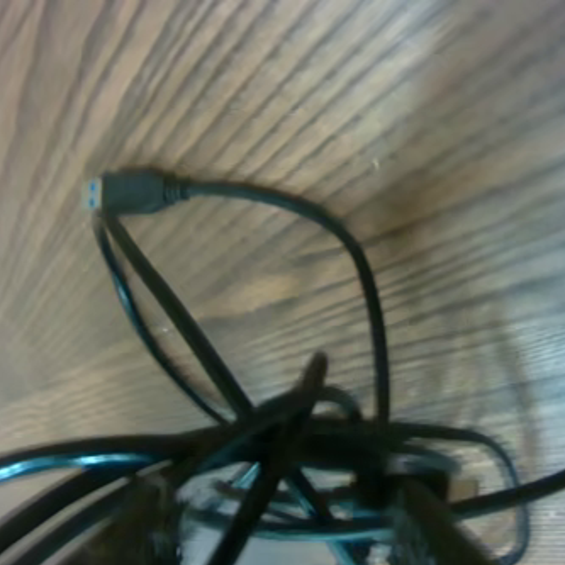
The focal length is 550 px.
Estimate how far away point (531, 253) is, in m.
0.158
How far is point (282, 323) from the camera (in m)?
0.219
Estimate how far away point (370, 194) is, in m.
0.172
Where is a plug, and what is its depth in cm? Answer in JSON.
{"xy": [141, 189], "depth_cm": 21.0}
